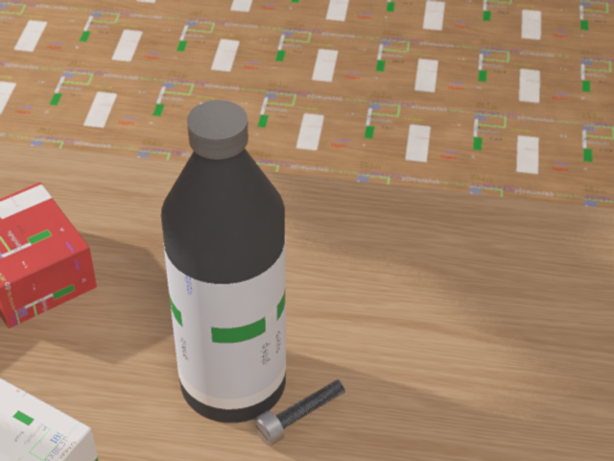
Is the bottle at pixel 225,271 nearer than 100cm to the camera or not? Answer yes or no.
yes
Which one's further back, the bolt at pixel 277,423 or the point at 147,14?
point at 147,14
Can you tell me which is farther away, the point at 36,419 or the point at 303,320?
point at 303,320
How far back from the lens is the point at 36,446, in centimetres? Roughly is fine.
60
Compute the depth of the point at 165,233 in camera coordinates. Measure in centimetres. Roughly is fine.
62
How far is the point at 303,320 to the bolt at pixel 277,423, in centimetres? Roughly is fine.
10
